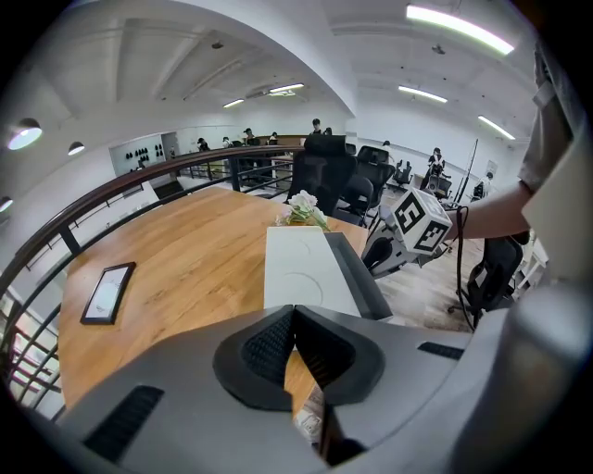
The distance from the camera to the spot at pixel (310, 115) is 3.8 meters.
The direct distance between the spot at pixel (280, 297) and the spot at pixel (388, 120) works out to 5.3 meters.
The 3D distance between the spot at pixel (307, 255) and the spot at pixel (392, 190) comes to 5.0 meters.
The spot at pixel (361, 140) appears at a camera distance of 3.7 meters.
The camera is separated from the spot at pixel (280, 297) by 0.2 meters.
